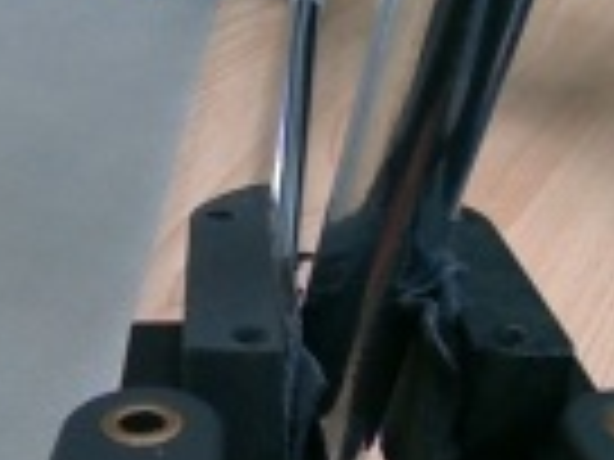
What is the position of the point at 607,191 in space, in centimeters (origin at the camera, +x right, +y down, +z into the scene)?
(8.5, -1.1, 28.5)

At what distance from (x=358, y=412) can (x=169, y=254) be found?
132mm

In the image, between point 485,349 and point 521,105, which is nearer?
point 485,349

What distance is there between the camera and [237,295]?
0.282 feet

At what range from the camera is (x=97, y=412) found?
7.4 cm

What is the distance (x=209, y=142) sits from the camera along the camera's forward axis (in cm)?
25.8

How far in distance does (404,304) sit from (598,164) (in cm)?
22.2

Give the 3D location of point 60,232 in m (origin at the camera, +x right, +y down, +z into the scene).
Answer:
(-0.055, 0.001, 0.216)

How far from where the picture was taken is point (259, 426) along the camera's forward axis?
0.078 metres

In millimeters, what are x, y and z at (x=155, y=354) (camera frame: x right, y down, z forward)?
(-14, 11, 89)

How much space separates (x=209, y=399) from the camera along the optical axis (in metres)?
0.078

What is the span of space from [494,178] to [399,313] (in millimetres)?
193

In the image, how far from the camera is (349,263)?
0.088 meters

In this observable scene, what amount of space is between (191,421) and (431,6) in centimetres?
3.7

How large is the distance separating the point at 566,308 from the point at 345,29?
0.433 ft

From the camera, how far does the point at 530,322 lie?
83 millimetres

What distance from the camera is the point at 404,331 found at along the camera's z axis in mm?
91

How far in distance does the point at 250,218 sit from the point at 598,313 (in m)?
0.160

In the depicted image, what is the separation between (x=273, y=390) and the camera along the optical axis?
0.256 ft
